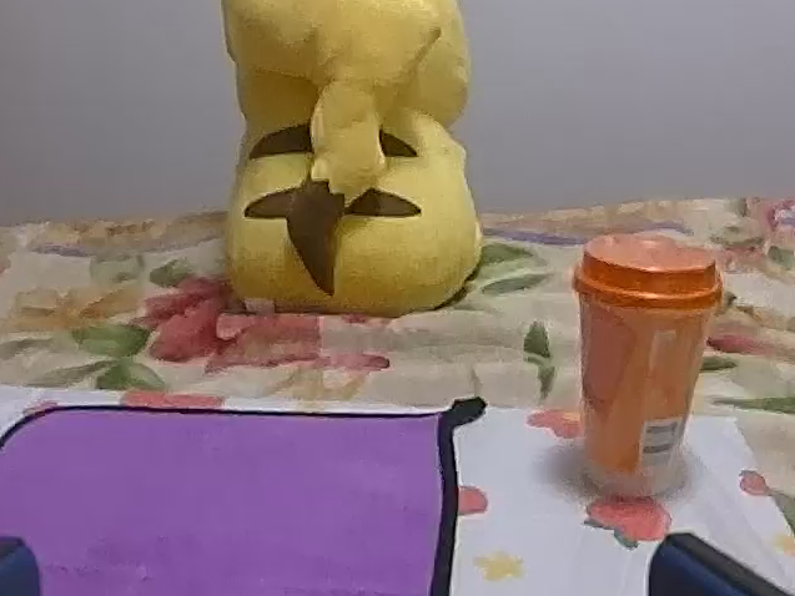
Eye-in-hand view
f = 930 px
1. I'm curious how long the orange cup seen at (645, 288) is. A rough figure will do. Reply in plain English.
The object referred to as the orange cup seen at (645, 288) is roughly 146 millimetres long.
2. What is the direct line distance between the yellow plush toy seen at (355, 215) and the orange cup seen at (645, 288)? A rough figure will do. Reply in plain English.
The segment joining the yellow plush toy seen at (355, 215) and the orange cup seen at (645, 288) has a length of 378 millimetres.
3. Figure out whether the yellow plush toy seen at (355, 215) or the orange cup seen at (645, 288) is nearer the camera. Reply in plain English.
Checking the orange cup seen at (645, 288) against the yellow plush toy seen at (355, 215), the one with less depth is the orange cup.
